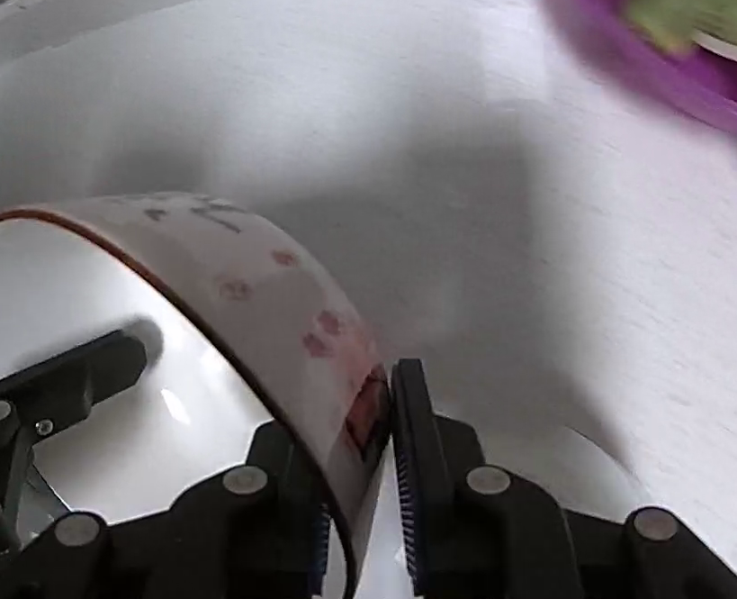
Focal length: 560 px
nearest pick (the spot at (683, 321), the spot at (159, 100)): the spot at (683, 321)
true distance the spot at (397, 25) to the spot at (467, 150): 10.4 cm
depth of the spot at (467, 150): 28.0 cm
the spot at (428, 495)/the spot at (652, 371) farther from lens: the spot at (652, 371)
